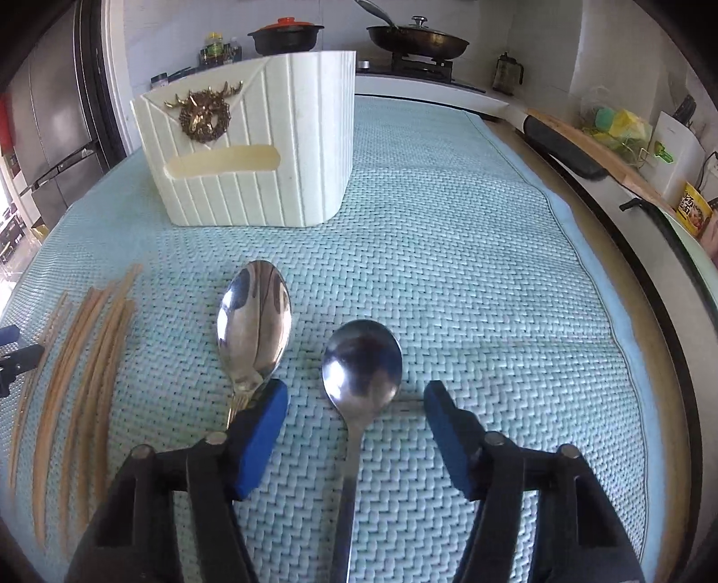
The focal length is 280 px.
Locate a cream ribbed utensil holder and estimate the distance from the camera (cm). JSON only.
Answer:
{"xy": [251, 148], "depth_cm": 14.1}

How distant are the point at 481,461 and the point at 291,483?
7.8 centimetres

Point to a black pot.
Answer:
(287,35)

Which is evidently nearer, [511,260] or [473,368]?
[473,368]

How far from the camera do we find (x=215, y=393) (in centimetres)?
12.1

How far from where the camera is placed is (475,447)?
0.07 metres

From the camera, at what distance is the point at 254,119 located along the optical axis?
124 millimetres

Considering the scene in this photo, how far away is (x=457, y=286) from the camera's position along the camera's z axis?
166 millimetres

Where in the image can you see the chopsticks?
[90, 358]

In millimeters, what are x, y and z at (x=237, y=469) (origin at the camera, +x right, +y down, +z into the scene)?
(-33, 44, 63)

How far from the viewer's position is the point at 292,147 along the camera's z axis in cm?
14.1

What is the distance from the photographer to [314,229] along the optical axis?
0.20 m

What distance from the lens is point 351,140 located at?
0.21 m

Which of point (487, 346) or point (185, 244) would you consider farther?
point (185, 244)

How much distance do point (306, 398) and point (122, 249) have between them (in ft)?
0.76

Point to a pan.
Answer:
[417, 38]

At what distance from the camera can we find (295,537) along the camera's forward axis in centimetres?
8.4

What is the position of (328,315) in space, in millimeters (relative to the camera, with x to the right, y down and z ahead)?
(-14, 3, 151)

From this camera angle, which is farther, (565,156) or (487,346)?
(565,156)

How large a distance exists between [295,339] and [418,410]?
0.235ft

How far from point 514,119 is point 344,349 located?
2.188 feet
